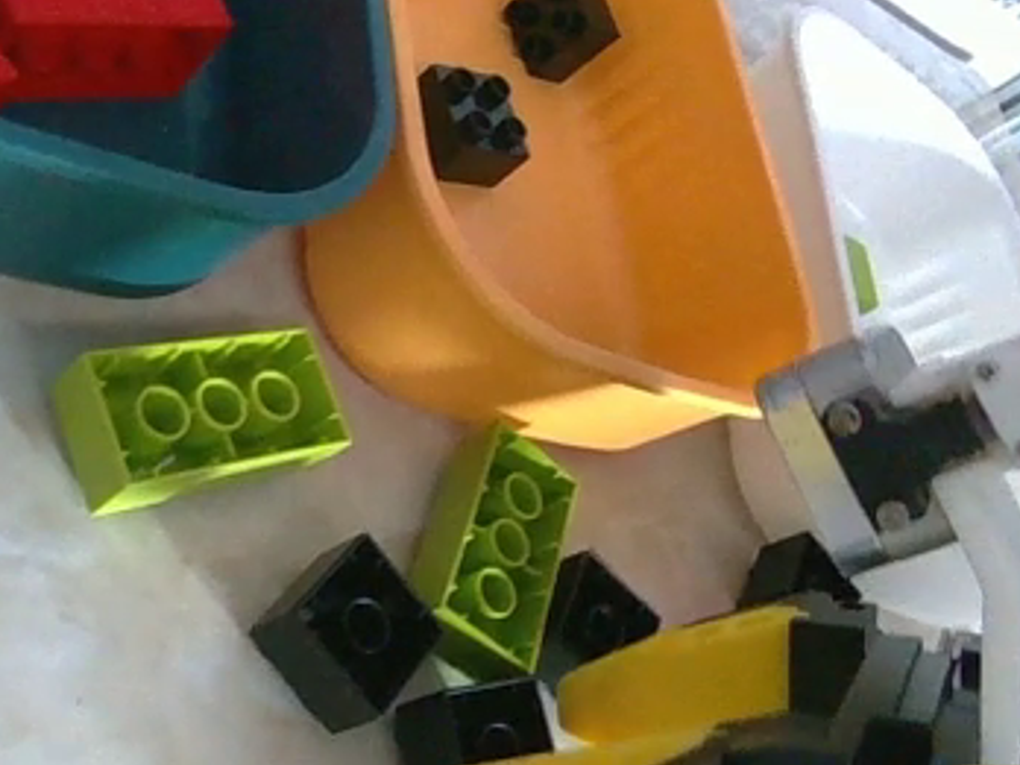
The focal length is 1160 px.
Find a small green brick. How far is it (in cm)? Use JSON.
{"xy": [162, 420], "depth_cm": 26.1}
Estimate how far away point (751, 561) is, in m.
0.401
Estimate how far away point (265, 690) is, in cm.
26.6
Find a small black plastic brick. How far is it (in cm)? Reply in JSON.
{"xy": [350, 631], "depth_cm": 26.0}
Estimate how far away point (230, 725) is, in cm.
25.7
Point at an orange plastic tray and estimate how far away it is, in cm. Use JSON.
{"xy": [605, 300], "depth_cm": 40.5}
